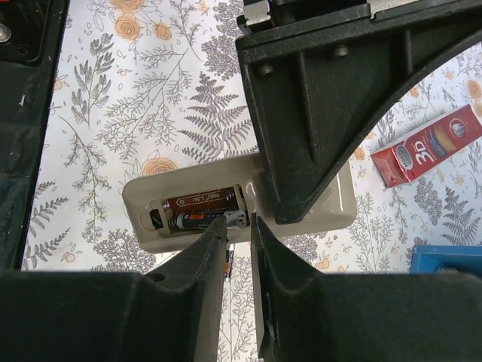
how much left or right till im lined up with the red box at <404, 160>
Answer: Probably 0.222 m to the right.
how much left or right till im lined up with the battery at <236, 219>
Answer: Probably 0.001 m to the left.
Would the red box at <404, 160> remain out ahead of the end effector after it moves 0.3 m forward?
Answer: Nope.
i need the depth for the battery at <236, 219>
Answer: About 0.158 m.
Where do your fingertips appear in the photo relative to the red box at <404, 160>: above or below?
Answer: The fingertips appear below the red box at <404, 160> in the photo.
